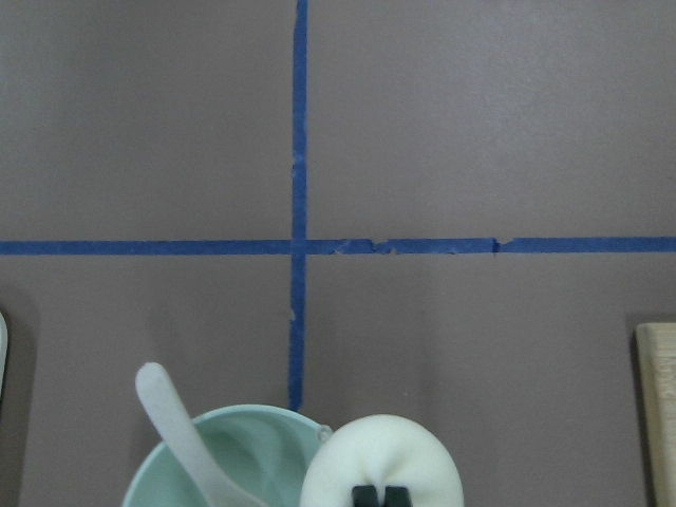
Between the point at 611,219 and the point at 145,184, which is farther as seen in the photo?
the point at 145,184

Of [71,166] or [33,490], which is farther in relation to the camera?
[71,166]

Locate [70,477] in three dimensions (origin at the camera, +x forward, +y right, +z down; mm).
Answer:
(305, -169, 142)

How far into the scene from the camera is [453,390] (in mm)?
297

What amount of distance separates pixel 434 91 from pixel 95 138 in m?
0.242

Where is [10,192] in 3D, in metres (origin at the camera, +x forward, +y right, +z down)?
(0.347, -0.235, -0.042)

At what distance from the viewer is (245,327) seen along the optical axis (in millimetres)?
314

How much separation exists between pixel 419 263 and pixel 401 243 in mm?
17

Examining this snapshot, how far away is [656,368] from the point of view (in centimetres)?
27.6

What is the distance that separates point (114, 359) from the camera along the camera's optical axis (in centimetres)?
31.7

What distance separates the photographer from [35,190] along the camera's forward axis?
0.345 metres

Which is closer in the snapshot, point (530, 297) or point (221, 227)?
point (530, 297)

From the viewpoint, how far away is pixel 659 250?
0.994ft

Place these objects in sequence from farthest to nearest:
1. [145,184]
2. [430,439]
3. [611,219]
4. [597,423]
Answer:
[145,184] > [611,219] > [597,423] > [430,439]

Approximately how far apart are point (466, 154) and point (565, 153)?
0.064 meters

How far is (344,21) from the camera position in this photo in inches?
13.83

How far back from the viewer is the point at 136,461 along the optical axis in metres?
0.304

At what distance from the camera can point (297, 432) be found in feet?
0.871

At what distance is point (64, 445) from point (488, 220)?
306 millimetres

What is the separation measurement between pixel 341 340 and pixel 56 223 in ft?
0.703

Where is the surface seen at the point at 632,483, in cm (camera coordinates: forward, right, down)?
(27.8, 16.7, 13.2)

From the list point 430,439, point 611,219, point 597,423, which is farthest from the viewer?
point 611,219

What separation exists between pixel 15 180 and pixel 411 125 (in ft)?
0.930
